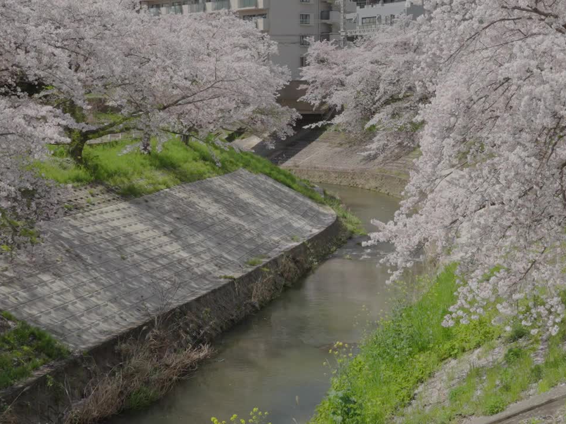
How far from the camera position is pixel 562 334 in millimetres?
9937

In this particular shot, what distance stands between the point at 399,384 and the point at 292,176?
877 inches

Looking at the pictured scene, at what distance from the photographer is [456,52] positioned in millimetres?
10039

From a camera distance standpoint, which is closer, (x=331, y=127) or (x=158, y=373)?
(x=158, y=373)

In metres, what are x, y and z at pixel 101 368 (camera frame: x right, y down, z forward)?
(-3.26, 2.82, 12.93)

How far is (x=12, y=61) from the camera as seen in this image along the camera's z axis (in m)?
13.9

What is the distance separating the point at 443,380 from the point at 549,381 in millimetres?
2360

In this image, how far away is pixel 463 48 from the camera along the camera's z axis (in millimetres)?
10028

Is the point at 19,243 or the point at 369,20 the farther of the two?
the point at 369,20

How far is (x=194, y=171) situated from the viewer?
2620 centimetres

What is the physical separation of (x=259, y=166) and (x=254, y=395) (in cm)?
1900

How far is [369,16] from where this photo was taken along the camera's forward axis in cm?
5855

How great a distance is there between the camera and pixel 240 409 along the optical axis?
12819 millimetres

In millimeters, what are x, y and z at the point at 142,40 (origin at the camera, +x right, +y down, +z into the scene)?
(-4090, -5026, 20949)

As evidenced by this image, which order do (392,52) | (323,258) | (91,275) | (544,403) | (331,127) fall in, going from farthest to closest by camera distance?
(331,127), (392,52), (323,258), (91,275), (544,403)

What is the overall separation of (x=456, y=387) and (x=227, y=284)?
8632 mm

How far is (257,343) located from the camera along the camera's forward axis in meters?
16.2

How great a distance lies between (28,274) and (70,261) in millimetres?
1387

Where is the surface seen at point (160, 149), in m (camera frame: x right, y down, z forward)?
(-3.66, -1.86, 21.36)

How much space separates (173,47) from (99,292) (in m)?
9.39

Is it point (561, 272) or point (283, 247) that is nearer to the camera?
point (561, 272)

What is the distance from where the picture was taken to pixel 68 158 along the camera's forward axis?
21.0 m

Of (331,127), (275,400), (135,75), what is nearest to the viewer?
(275,400)
